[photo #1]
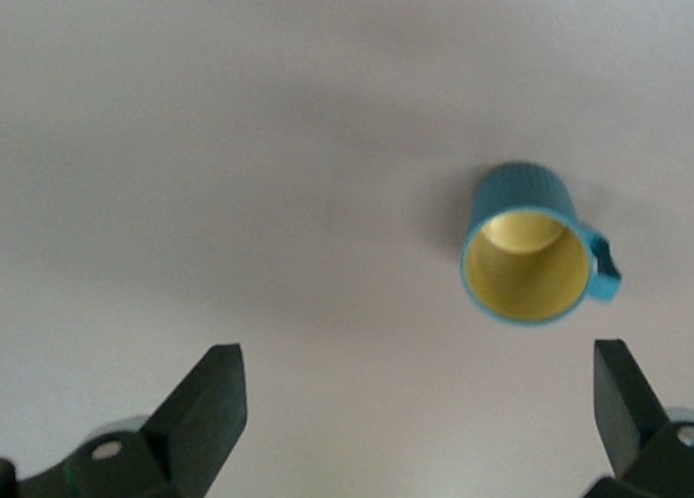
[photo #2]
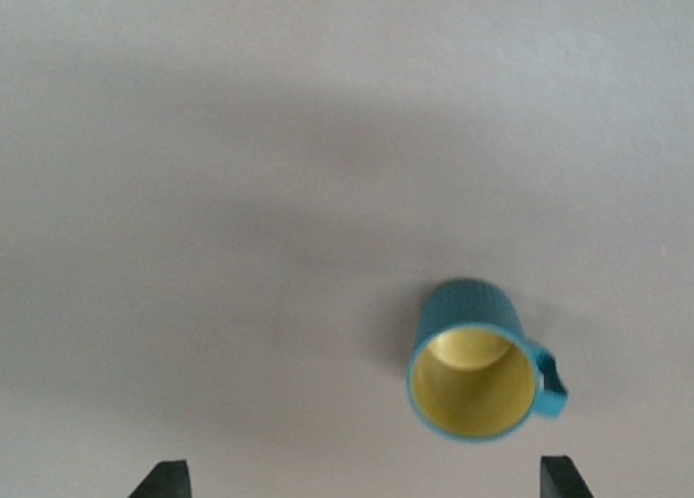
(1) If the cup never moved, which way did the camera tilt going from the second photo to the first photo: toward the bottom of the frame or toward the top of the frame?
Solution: toward the bottom of the frame
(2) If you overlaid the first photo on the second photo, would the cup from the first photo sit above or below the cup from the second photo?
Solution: above
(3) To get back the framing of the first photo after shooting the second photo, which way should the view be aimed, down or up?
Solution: down
